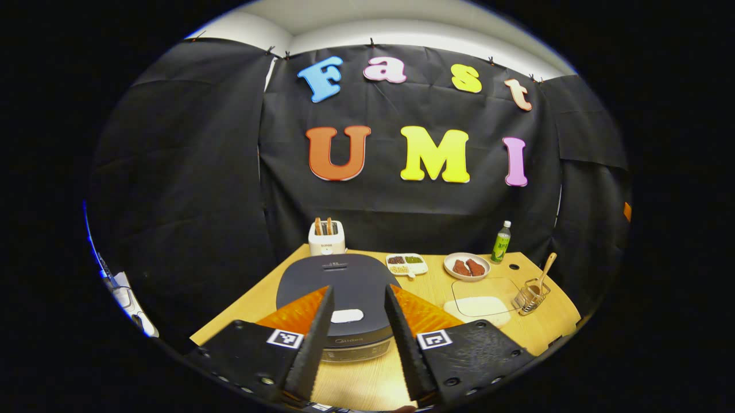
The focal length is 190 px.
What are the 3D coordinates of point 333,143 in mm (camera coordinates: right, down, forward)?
(-164, -377, 865)

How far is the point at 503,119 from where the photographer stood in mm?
700

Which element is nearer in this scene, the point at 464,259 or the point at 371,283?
the point at 371,283

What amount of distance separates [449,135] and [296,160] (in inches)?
31.86

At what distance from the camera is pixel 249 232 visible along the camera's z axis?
839 millimetres

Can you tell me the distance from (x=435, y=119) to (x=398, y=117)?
197mm

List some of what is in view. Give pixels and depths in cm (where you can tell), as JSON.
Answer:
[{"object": "white toaster", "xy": [327, 237], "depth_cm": 60.6}, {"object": "wooden spoon", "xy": [546, 268]}, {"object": "wire chopstick holder", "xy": [531, 296]}, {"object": "green bottle", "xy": [501, 242], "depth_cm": 62.3}, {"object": "dark rice cooker", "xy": [336, 287]}, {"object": "wooden table", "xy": [367, 378]}]

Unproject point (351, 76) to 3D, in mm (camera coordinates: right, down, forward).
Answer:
(-81, -842, 757)

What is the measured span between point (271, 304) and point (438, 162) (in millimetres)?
965

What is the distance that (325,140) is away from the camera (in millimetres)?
861

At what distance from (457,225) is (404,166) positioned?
1.457 ft

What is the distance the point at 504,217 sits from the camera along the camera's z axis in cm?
82.7

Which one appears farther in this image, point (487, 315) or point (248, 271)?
point (248, 271)

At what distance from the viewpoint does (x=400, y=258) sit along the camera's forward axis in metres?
0.74

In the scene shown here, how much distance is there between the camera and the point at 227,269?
70.4cm

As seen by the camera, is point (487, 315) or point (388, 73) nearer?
point (487, 315)

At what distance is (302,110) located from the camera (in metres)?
0.83

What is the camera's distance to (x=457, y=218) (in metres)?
0.86
